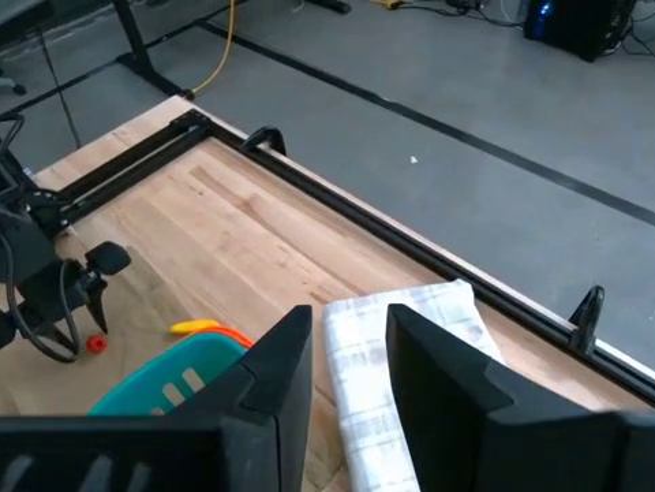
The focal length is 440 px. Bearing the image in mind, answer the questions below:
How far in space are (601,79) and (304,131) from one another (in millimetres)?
1724

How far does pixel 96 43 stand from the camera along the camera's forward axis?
3.34m

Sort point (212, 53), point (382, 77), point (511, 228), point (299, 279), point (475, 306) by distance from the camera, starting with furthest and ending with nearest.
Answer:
point (212, 53) → point (382, 77) → point (511, 228) → point (299, 279) → point (475, 306)

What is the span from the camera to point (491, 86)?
2607 millimetres

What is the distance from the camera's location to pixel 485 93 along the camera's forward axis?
2572 mm

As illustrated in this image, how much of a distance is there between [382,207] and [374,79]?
109.6cm

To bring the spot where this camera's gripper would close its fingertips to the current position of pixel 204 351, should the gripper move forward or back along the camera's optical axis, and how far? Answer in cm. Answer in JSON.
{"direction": "forward", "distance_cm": 37.9}

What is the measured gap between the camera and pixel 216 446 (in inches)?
1.39

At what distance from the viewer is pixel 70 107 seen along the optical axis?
2766mm

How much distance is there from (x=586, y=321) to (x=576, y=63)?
274.7 centimetres

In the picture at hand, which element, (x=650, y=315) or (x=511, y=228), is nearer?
(x=650, y=315)

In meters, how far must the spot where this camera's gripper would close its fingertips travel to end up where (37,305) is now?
0.49

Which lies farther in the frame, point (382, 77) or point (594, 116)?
point (382, 77)

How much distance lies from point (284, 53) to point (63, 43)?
1.82 metres

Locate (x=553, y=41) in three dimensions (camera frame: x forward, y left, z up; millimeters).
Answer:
(2850, -1431, 1296)

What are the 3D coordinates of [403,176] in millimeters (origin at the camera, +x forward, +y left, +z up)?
(2165, -364, 333)

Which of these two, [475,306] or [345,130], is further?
[345,130]

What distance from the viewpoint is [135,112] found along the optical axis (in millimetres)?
2659

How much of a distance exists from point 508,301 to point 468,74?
8.129 feet

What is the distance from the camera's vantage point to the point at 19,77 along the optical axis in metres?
3.07

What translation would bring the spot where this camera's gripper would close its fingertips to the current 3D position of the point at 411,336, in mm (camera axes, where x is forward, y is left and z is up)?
(-23, -9, 1)

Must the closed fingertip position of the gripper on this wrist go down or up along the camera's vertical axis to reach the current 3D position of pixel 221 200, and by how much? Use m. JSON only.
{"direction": "up", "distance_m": 0.097}

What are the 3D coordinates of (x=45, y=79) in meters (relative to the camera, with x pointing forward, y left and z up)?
(3.009, 1.964, 1.155)

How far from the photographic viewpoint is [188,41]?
10.703 ft

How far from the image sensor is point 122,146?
34.29 inches

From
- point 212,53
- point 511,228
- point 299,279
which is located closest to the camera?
point 299,279

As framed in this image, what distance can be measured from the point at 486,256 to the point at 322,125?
3.889 feet
